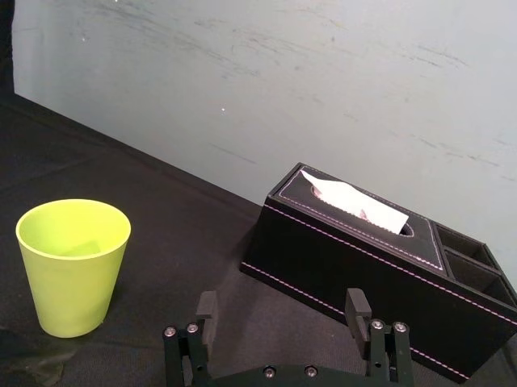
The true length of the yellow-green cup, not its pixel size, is 9.5 centimeters.
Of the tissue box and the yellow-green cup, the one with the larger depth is the tissue box.
